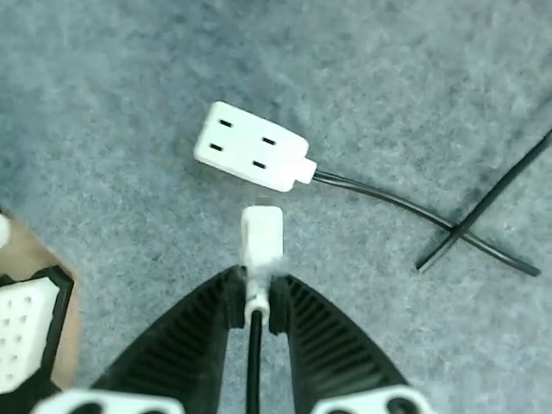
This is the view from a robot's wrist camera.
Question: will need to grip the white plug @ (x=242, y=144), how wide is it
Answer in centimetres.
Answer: The true width of the white plug @ (x=242, y=144) is 2.9 cm.

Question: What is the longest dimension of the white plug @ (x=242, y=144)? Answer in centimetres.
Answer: Taking its longest dimension, the white plug @ (x=242, y=144) measures about 5.6 cm.

